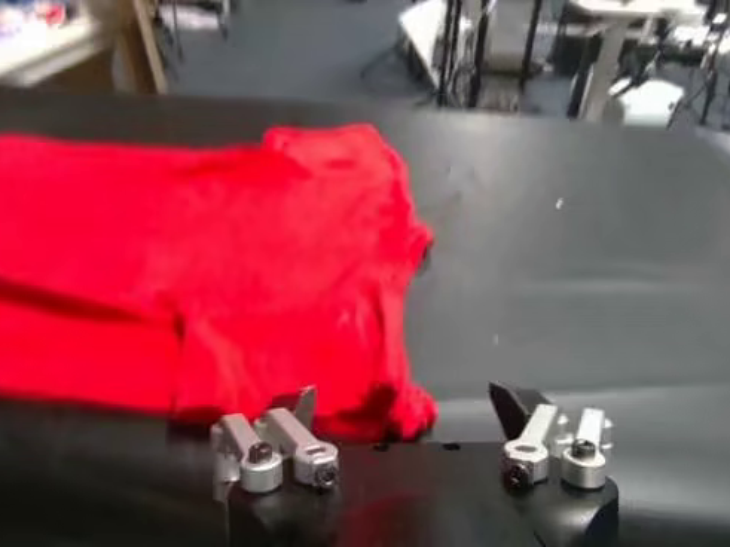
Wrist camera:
> How much distance separates the camera from point <644, 369>? Tell me briefly.
Looks like 34.8 cm.
> What depth does the camera see point <708, 357> at? Tell me briefly.
Around 35.6 cm.
> Less than 49 cm from the camera: is that where point <480, 341> is? True or false?
true
